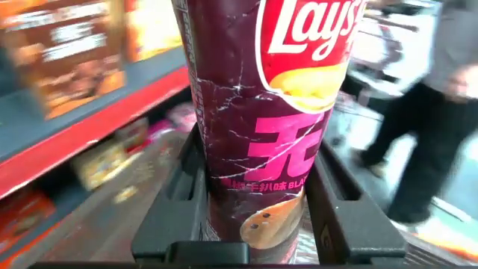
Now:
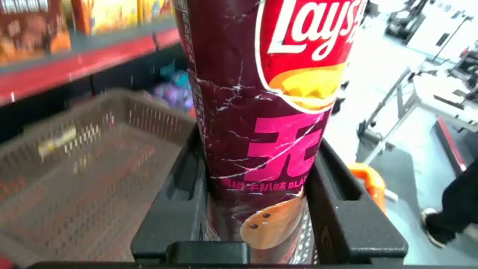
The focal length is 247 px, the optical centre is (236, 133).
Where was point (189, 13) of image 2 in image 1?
on the gripper
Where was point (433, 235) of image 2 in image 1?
out of view
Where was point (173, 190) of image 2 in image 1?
on the gripper
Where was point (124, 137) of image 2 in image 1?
hidden
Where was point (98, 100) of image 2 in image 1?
[156, 149]
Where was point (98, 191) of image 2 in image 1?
hidden
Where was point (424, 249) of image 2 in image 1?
out of view
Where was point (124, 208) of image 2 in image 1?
out of view
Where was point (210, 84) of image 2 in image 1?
on the gripper
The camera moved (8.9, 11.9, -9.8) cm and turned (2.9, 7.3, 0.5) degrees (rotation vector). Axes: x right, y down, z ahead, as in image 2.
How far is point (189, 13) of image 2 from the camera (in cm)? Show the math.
Same point in image 1: it moves with the camera, so can't triangulate
Depth by eye ≈ 5.6 cm
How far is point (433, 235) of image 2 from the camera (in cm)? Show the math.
Same point in image 1: out of view, so can't triangulate
Depth by eye ≈ 143.0 cm
